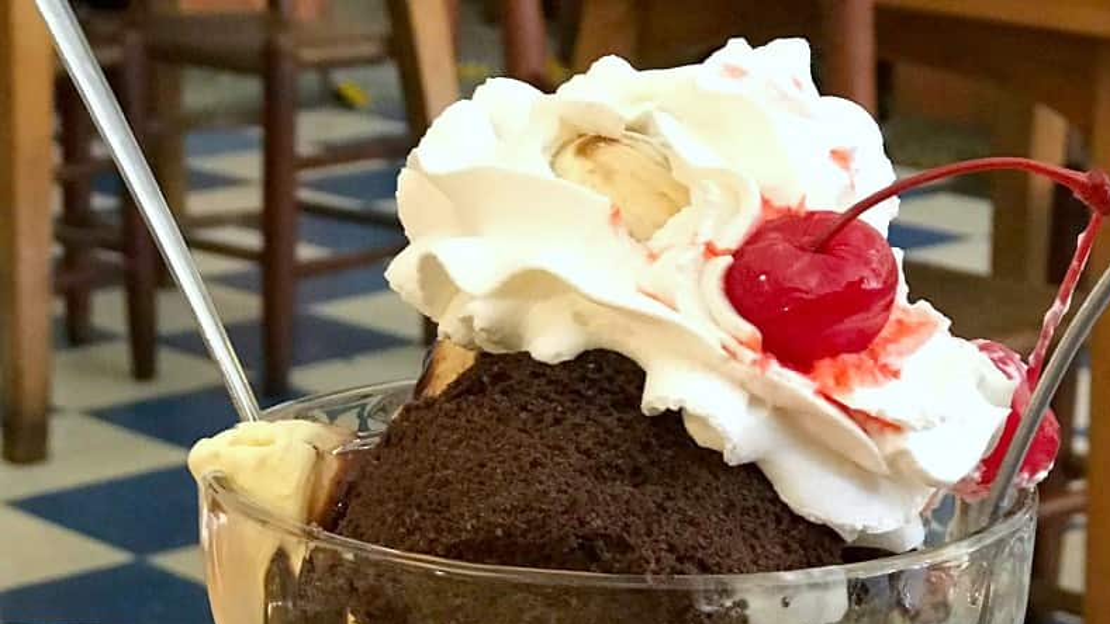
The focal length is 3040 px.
From the lens, the brownie chunk is about 46.4 centimeters away.
Point (887, 323) has a depth from the camera of 49.5 centimeters.
In camera coordinates, the glass bowl rim has a depth of 43.8 centimeters.
In this image, the depth of point (715, 219) is roughly 49.7 centimeters.
